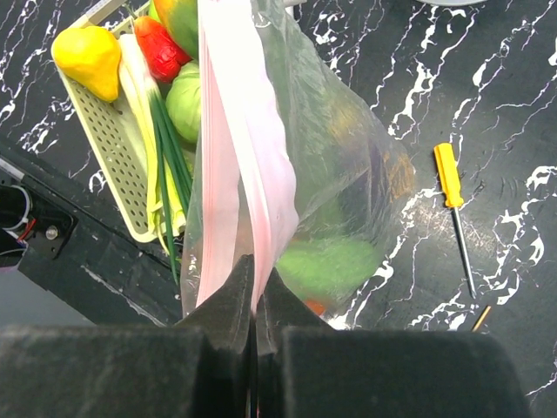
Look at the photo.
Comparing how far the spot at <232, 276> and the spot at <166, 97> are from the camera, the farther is the spot at <166, 97>.
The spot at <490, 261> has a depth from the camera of 16 in.
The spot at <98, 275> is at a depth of 20 in.
